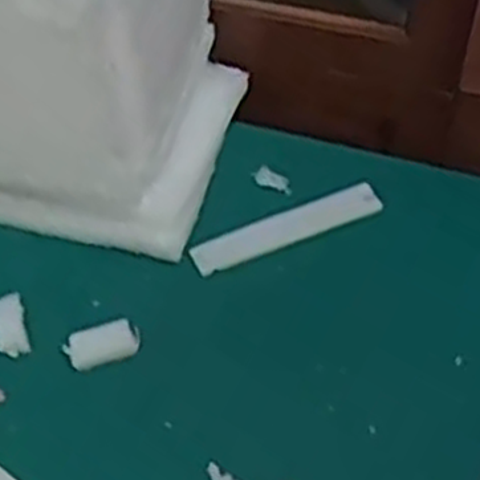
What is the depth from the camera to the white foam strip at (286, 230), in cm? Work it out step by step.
Opposite edges: (193, 264), (376, 195)
True size across the line of sight ~ 17.1 cm
Apparent size = sqrt((376 - 193)**2 + (264 - 195)**2) = 196 px
Focal length ~ 1020 px
Distance = focal length * true size / apparent size = 1020 * 17.1 / 196 = 89.0 cm
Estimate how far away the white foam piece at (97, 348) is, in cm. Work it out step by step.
Opposite edges: (66, 356), (138, 334)
True size across the line of sight ~ 6.1 cm
Apparent size = sqrt((138 - 66)**2 + (356 - 334)**2) = 75 px
Distance = focal length * true size / apparent size = 1020 * 6.1 / 75 = 83.0 cm
